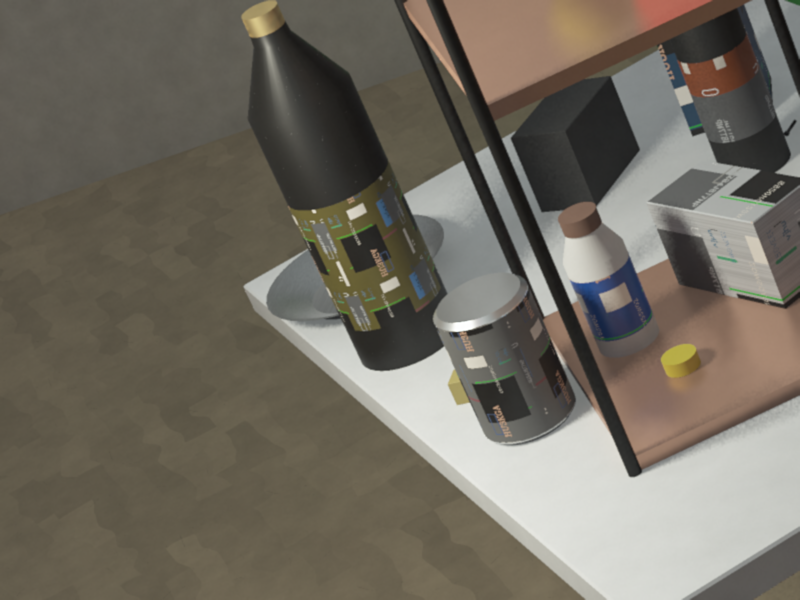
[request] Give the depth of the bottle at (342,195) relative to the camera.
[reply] 208 centimeters
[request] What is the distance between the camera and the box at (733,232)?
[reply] 196 centimeters
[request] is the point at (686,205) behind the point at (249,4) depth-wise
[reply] No
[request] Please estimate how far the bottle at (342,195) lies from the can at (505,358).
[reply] 23 centimeters
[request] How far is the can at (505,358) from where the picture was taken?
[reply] 193 centimeters
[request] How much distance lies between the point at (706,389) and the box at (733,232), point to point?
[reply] 13 centimeters
